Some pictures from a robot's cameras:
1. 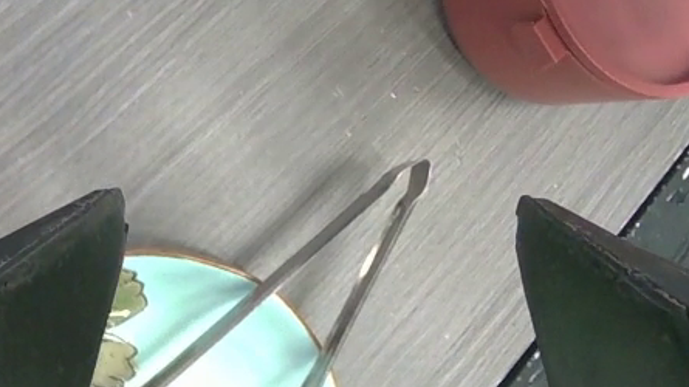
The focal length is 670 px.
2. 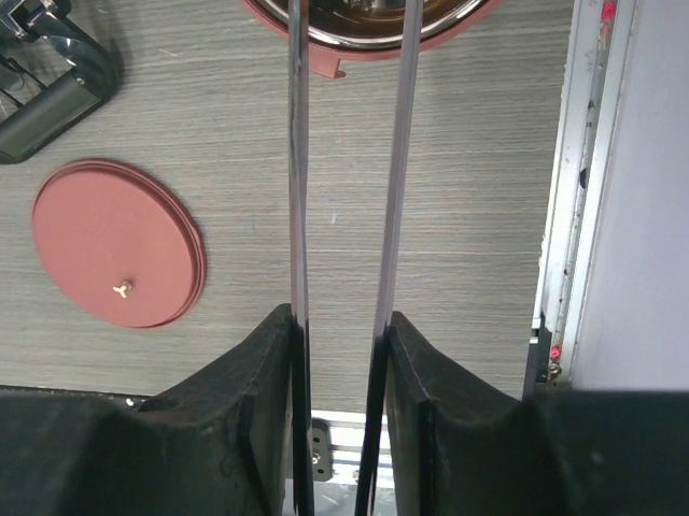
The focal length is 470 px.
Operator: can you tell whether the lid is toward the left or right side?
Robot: Left.
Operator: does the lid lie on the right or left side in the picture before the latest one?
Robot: Right.
